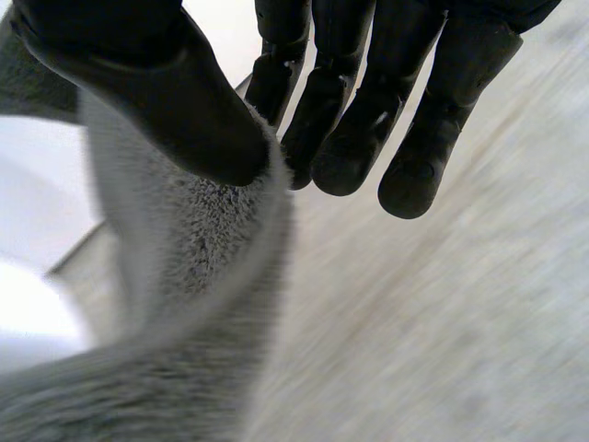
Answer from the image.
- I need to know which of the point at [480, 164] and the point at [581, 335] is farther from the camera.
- The point at [480, 164]
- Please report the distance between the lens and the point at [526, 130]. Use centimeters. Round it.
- 63 cm
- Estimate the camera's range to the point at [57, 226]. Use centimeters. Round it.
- 77 cm
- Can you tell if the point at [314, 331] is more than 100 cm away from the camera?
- Nope
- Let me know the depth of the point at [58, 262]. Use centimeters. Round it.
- 82 cm
